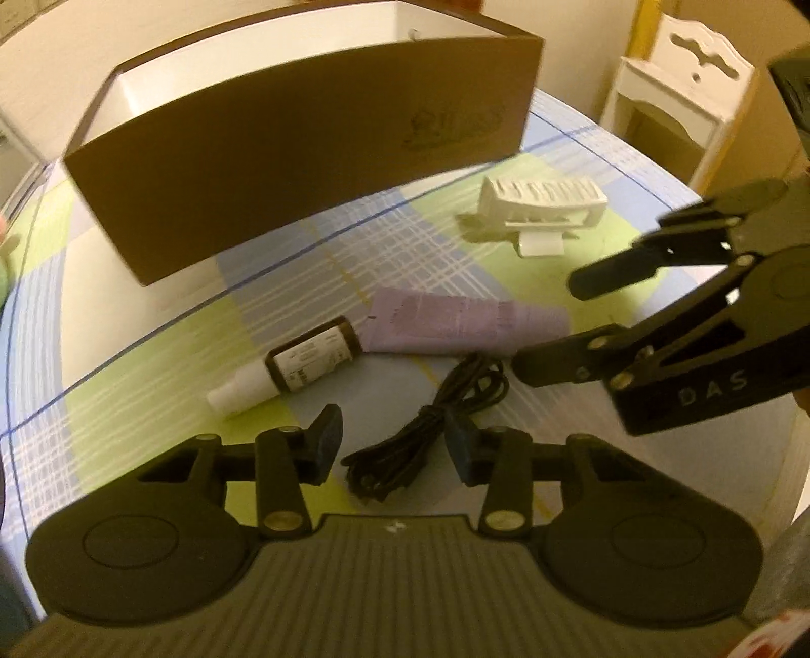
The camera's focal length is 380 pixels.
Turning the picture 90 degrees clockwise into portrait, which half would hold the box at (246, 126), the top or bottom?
top

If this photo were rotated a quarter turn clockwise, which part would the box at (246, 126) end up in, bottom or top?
top

